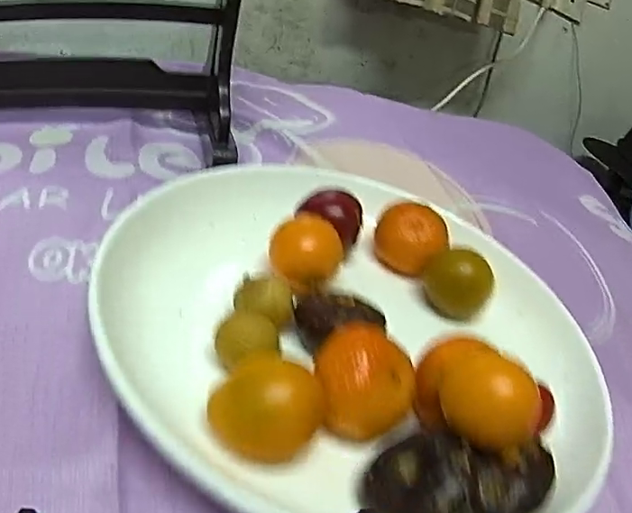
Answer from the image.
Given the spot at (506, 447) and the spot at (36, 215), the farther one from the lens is the spot at (36, 215).
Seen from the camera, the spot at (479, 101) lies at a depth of 115.3 cm.
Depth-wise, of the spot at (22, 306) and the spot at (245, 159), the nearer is the spot at (22, 306).
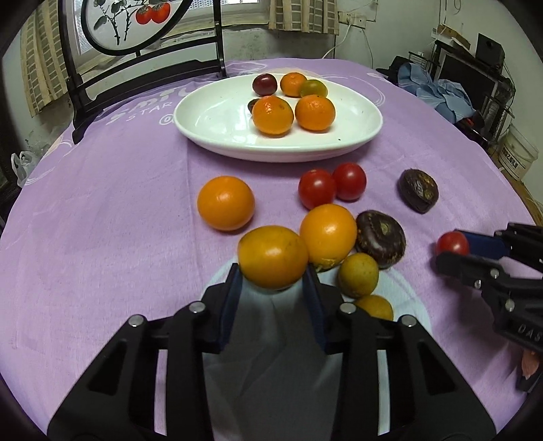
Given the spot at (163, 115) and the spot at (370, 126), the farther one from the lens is the spot at (163, 115).
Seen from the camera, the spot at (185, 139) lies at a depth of 21.4 cm.
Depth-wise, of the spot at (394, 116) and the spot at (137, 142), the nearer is the spot at (137, 142).
